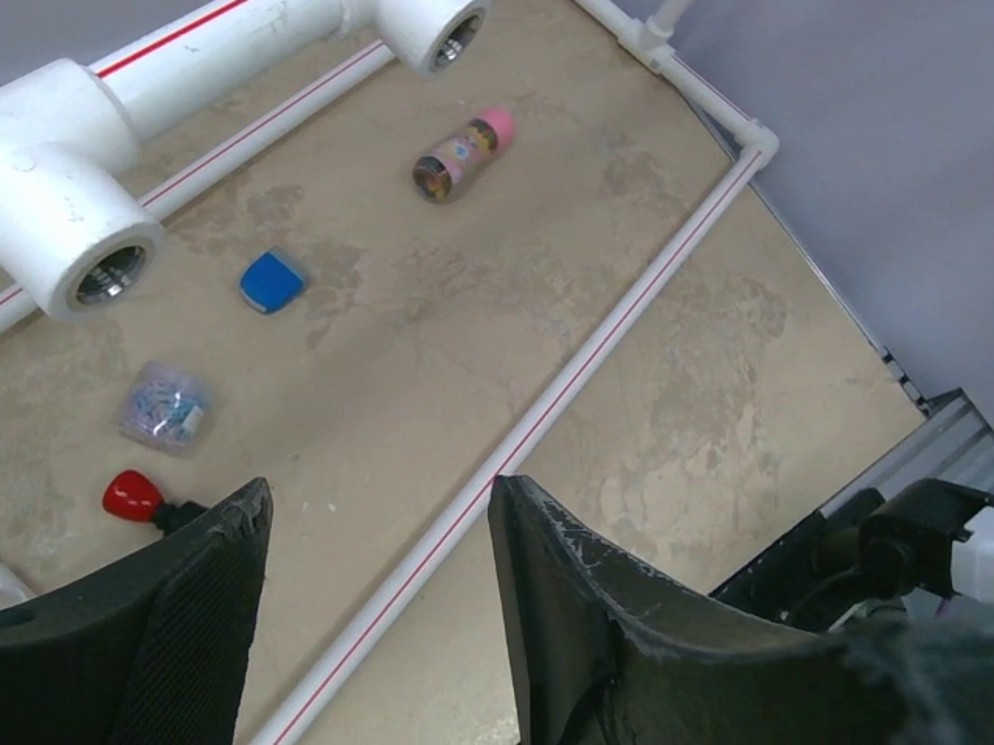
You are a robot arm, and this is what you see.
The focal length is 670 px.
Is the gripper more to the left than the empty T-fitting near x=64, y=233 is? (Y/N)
N

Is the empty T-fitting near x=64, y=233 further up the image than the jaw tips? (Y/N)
Y

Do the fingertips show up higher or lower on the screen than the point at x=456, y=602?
higher

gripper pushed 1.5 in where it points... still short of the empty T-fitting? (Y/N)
Y

